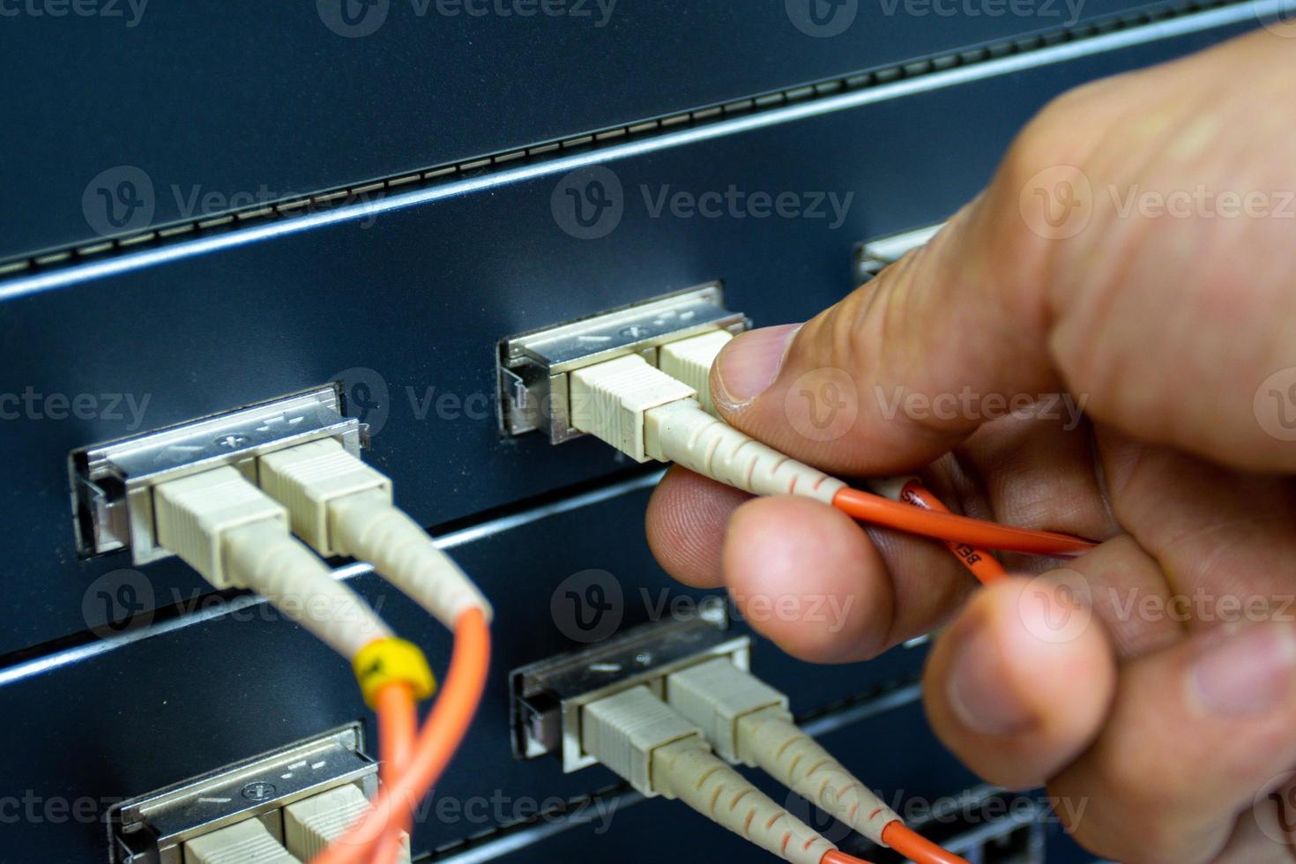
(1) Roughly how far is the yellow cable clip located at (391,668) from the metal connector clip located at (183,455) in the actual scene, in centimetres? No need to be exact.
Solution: 5 cm
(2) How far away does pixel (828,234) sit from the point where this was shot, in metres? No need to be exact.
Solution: 0.32 m
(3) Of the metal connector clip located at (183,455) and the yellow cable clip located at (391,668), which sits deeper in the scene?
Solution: The metal connector clip
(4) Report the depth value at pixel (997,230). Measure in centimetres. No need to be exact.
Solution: 26 cm
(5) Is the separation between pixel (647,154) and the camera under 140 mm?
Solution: No
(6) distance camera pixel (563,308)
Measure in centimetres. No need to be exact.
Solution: 30 cm
